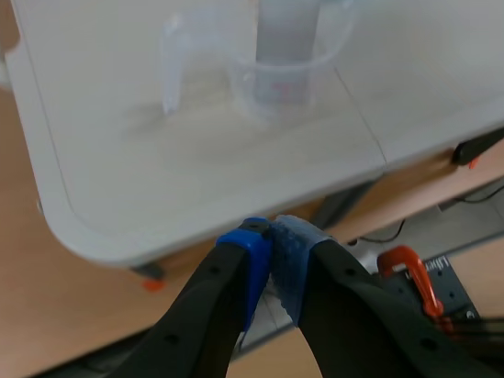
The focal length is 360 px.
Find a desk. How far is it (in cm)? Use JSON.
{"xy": [127, 176], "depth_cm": 29.8}
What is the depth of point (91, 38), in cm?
33.4
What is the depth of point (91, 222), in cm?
28.6
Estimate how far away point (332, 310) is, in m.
0.09
